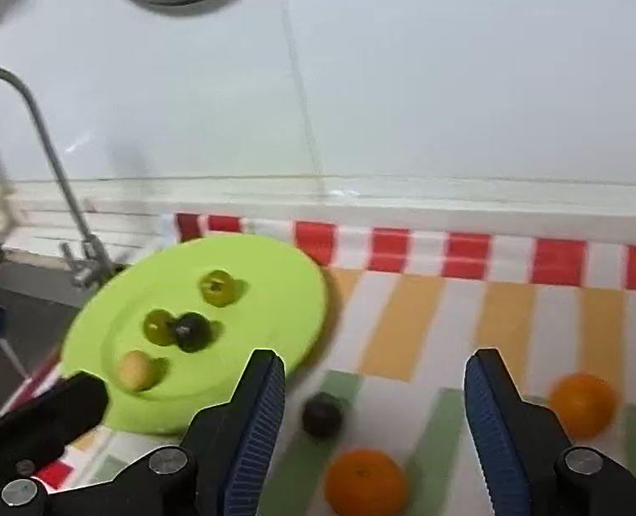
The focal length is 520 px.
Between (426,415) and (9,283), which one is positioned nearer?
(426,415)

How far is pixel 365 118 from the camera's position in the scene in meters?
0.402

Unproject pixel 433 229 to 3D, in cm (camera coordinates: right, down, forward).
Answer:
(9.5, -2.3, 41.8)

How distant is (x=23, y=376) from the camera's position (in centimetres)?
43.8

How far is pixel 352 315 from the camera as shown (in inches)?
15.40

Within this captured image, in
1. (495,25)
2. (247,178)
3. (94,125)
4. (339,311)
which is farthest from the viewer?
(94,125)

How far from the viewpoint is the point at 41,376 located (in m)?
0.398

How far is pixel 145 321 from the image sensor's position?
0.389m

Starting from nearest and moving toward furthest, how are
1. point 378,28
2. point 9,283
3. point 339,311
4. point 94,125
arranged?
point 378,28, point 339,311, point 94,125, point 9,283

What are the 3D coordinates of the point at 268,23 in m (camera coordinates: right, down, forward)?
(-0.042, -0.184, 0.380)

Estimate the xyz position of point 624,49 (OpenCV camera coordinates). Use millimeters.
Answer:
(207, -142, 289)

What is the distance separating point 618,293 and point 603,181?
8.8 cm

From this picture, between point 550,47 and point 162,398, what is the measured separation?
36.6 cm

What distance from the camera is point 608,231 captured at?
35.8cm

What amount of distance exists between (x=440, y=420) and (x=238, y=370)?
143 mm

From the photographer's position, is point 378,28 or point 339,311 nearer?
point 378,28

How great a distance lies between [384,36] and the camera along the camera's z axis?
13.93 inches

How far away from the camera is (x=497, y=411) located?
9.2cm

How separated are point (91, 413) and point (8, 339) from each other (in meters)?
0.447

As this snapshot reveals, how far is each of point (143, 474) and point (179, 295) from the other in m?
0.379

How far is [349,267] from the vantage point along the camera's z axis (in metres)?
0.440

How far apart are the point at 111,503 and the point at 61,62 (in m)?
0.543

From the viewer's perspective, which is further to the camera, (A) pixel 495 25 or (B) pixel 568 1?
(A) pixel 495 25
